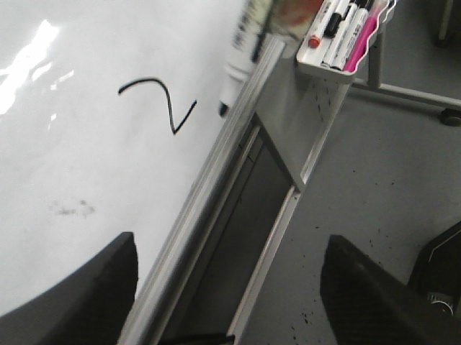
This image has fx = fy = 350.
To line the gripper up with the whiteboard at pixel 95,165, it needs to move 10 centimetres to the left.
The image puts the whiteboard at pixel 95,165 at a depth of 27 centimetres.
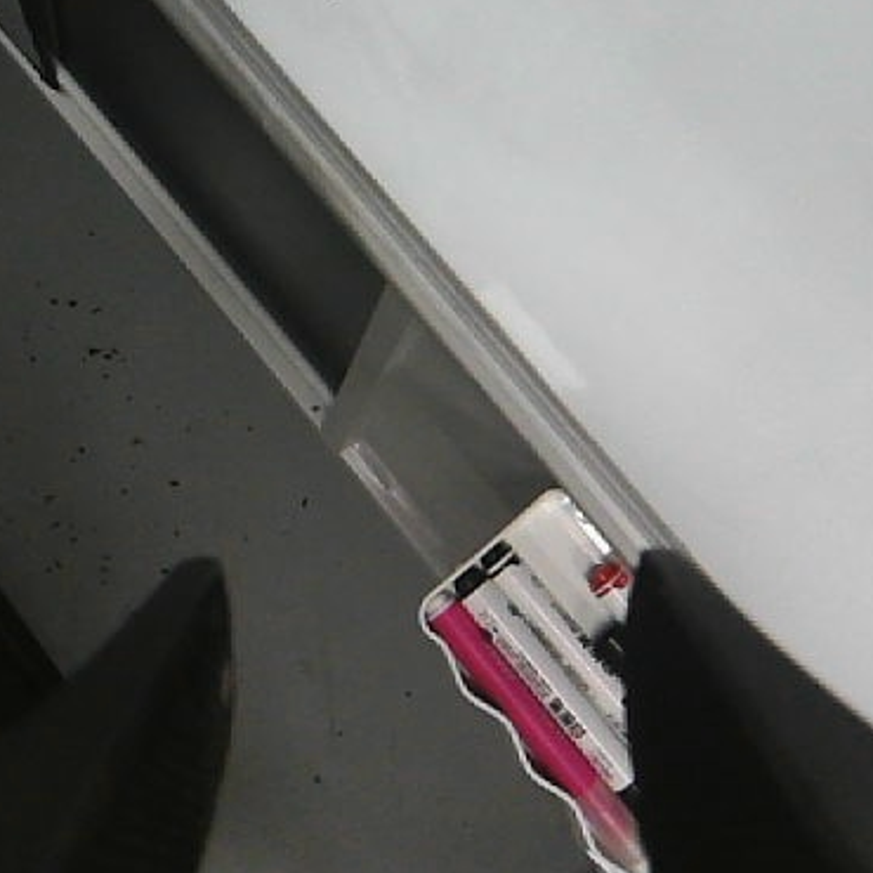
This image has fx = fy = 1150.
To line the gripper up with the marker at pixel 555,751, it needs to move 5 centimetres to the right.
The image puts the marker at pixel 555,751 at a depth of 47 centimetres.
